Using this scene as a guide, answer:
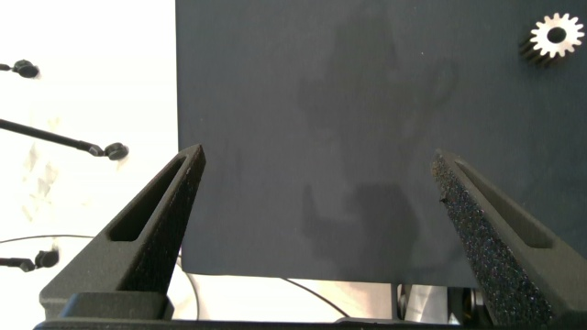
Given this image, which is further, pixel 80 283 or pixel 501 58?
pixel 501 58

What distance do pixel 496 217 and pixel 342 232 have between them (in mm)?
267

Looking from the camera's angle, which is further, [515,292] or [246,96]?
[246,96]

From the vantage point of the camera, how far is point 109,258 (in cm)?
7.4

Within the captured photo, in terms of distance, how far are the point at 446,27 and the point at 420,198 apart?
188mm

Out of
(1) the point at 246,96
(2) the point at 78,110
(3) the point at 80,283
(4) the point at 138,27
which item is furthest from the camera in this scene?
(2) the point at 78,110

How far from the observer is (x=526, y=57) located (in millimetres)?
297

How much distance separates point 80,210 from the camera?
142.0 centimetres

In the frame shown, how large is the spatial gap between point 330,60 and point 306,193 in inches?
6.35

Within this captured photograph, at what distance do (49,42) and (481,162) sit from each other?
192.9 cm

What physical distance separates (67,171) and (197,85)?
1.443 meters

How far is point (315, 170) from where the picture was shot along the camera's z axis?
14.05 inches

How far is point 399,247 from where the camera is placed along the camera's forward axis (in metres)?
0.331

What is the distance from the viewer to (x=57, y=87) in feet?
4.785

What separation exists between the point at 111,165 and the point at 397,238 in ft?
4.643

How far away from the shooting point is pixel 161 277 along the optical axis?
8.6 centimetres

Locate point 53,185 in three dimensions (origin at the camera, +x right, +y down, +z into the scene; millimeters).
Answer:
(-1197, 104, 1471)

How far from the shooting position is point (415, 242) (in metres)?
0.327

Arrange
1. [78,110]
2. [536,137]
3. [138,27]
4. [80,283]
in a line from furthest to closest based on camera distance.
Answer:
[78,110]
[138,27]
[536,137]
[80,283]

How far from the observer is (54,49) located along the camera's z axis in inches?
57.52

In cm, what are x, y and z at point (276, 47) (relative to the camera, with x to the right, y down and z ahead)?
(-2.1, -14.7, 37.1)

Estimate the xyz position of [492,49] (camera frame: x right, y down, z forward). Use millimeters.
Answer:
(209, -121, 310)

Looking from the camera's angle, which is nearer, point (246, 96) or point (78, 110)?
point (246, 96)
